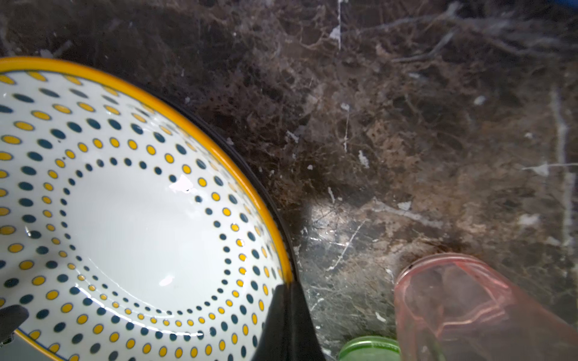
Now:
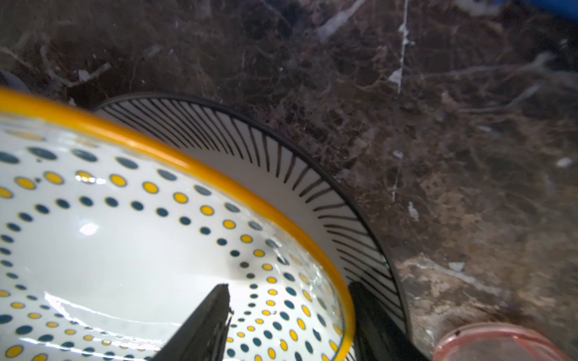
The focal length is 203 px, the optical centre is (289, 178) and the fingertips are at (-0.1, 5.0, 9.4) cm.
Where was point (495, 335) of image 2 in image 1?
[440, 262]
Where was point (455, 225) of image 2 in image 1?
[399, 168]
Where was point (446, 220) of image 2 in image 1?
[392, 164]
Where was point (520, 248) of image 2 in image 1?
[453, 182]
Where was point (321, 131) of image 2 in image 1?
[276, 91]
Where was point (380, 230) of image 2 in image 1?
[337, 180]
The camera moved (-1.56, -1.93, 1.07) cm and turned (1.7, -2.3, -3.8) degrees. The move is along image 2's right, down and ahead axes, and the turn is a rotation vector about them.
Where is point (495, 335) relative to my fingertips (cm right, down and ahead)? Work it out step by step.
Match in image 1: (440, 262)
Lens distortion: small
Corrected for the turn = (440, 262) rotated by (-1.7, 2.3, 3.8) degrees = (449, 283)
Parallax in y = 283 - 335 = -52 px
Pixels from centre = 283 - 178 = 105 px
Depth = (focal length * move down - pixels from centre * move ahead) / parallax = (203 * (-1.93) - 105 * 1.07) / (-52) = (-391.79 - 112.35) / (-52) = -504.14 / (-52) = 9.7 cm
Right of the camera ~ 9.9 cm
Down from the camera ~ 7.0 cm
Offset = (right, down, depth) - fingertips = (9.9, 7.0, 9.7) - (-0.1, 5.0, 9.4) = (10.0, 2.0, 0.3) cm
Is that point where the fingertips would close? no
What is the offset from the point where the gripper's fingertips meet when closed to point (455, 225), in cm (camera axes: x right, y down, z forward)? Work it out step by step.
Match in image 1: (399, 168)
Lens distortion: small
Corrected for the turn = (399, 168) rotated by (-1.7, 2.3, 3.8) degrees = (410, 182)
Parallax in x = 410 - 455 = -45 px
Pixels from centre = 410 - 289 = 121 px
Depth = (focal length * move right - pixels from centre * move ahead) / parallax = (203 * (-1.56) - 121 * 1.07) / (-45) = (-316.68 - 129.47) / (-45) = -446.15 / (-45) = 9.9 cm
Right of the camera = (x - centre x) * depth / focal length = (455 - 289) * 9.9 / 203 = 8.1 cm
Down from the camera = (y - centre y) * depth / focal length = (225 - 178) * 9.9 / 203 = 2.3 cm
Offset = (right, down, depth) - fingertips = (8.1, 2.3, 9.9) - (-0.1, 5.0, 9.4) = (8.2, -2.7, 0.5) cm
Is that point where the fingertips would close? no
